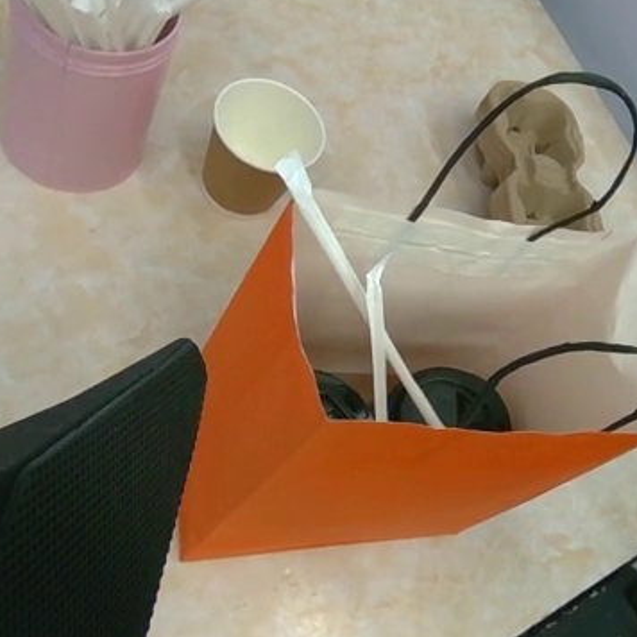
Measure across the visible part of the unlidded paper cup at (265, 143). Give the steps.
True span ≈ 10.7 cm
Opposite edges: (252, 214), (277, 82)
Span in the image = √((277 − 252)² + (214 − 82)²) = 134 px
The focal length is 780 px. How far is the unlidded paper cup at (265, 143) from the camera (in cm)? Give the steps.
Distance from the camera = focal length × true span / span in the image = 780 × 10.7 / 134 = 62.3 cm
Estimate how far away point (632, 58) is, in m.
1.017
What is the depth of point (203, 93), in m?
0.697
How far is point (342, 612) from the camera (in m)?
0.529
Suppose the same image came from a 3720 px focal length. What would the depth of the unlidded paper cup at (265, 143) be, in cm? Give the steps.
Distance from the camera = focal length × true span / span in the image = 3720 × 10.7 / 134 = 297.0 cm
